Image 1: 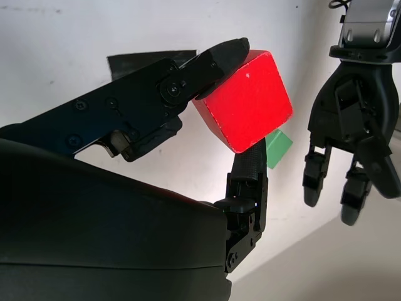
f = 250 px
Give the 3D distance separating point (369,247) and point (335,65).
about 89.8 centimetres
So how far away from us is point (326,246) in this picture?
about 100.0 centimetres
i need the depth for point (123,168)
about 26.8 centimetres
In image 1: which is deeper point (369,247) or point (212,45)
point (369,247)
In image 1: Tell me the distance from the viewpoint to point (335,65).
about 38.5 centimetres
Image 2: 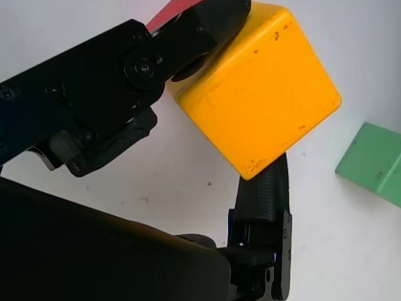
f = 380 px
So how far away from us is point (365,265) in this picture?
about 38.7 centimetres
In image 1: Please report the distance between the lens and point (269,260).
about 74.5 centimetres
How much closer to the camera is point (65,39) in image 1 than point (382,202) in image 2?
18.3 centimetres
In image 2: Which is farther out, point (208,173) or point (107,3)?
point (208,173)
